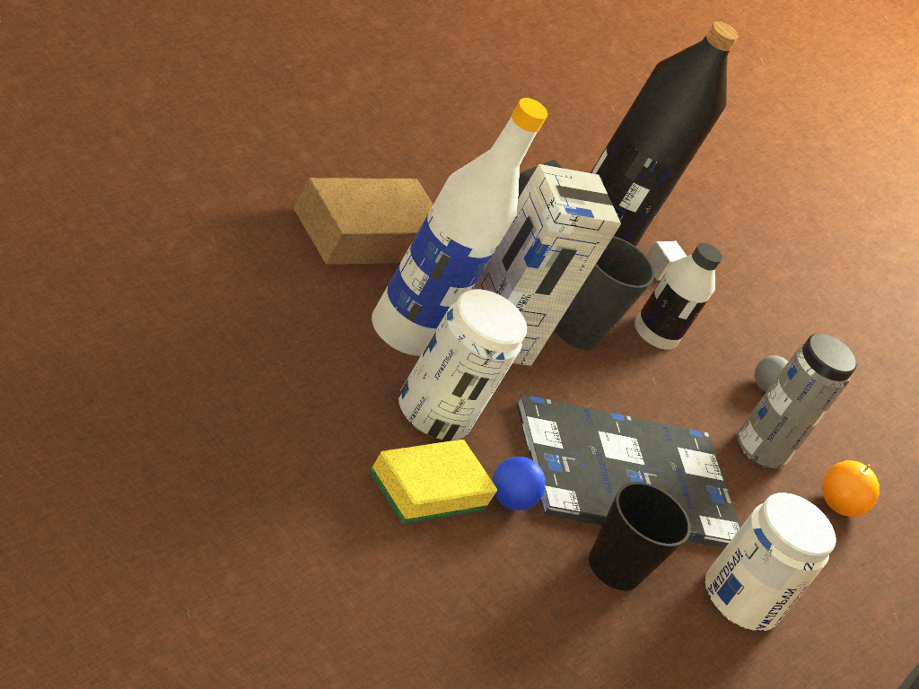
1. farther from camera: the block at pixel (664, 257) than the sponge at pixel (433, 481)? True or false?
true
2. What distance is the spot at (606, 450) from the camera at in m?
2.33 m
3. Depth of the jar at pixel (796, 401) from the viewer in m?
2.38 m
